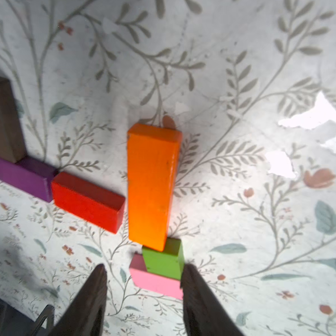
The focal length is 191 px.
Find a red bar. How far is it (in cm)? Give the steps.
Location: (88, 202)
Endpoints: (51, 184), (123, 216)
Apparent span = √((123 - 51)² + (216 - 184)²) = 79 px
True span ≈ 6.4 cm
Depth = focal length × true span / apparent span = 191 × 6.4 / 79 = 15.5 cm
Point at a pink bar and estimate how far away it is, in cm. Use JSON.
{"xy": [156, 282], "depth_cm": 17.7}
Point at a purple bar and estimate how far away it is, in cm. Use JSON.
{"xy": [23, 178], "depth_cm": 16.7}
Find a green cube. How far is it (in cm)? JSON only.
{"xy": [163, 261], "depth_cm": 15.6}
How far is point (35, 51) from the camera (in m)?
0.12
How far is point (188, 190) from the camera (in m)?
0.13
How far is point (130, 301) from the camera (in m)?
0.25
